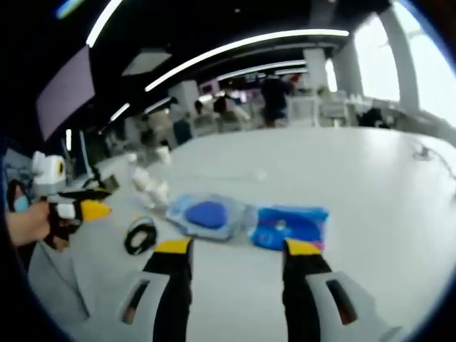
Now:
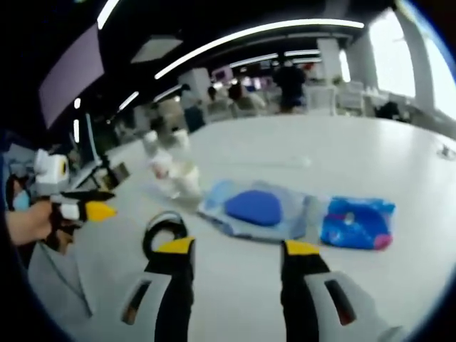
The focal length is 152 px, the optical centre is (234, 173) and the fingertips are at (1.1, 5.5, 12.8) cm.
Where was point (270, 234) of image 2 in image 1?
[213, 235]
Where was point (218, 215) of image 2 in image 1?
[179, 220]
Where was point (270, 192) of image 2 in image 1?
[220, 202]
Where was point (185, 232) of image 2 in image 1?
[155, 234]
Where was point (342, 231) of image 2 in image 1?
[273, 235]
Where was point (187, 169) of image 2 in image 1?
[158, 184]
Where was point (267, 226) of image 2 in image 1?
[213, 229]
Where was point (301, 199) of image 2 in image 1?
[243, 208]
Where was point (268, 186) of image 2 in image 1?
[220, 198]
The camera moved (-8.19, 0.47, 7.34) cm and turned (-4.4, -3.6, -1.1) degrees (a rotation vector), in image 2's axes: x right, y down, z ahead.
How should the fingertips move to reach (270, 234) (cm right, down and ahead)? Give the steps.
Same point in image 1: (213, 235)
Lens distortion: too large to triangulate
Estimated depth ≈ 21.3 cm
Right of the camera ≈ 5.4 cm
Down from the camera ≈ 9.3 cm
From the fingertips = (right, down, depth) − fingertips = (5.4, 9.3, 21.3) − (1.1, 5.5, 12.8) = (4.3, 3.8, 8.5) cm
Between the fingers? no
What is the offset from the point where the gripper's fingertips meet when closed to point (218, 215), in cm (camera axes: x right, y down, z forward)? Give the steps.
Same point in image 1: (179, 220)
Lens distortion: too large to triangulate
Estimated depth ≈ 27.8 cm
Right of the camera ≈ -3.1 cm
Down from the camera ≈ 7.9 cm
From the fingertips = (right, down, depth) − fingertips = (-3.1, 7.9, 27.8) − (1.1, 5.5, 12.8) = (-4.2, 2.4, 15.0) cm
Between the fingers? no
